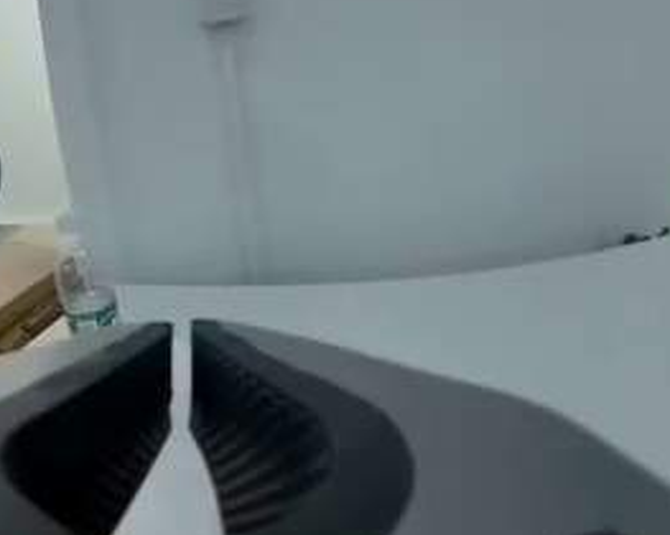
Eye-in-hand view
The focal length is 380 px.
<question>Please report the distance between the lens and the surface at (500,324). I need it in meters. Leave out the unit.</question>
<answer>0.562</answer>
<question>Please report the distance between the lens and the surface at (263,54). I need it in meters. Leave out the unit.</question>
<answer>0.580</answer>
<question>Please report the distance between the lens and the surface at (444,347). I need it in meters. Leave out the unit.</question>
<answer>0.532</answer>
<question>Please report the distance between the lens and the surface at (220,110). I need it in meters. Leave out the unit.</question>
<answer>0.613</answer>
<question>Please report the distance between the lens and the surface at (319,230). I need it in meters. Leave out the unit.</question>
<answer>0.739</answer>
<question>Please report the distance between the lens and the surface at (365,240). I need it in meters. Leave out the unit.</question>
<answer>0.759</answer>
